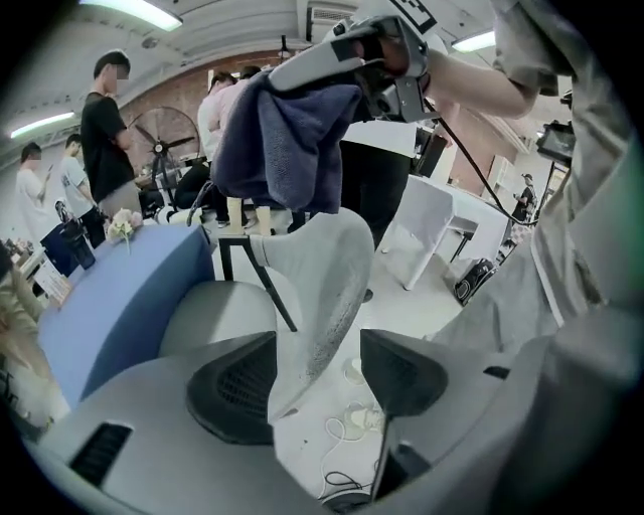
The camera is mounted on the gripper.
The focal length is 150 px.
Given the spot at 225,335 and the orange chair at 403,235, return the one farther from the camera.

Not visible.

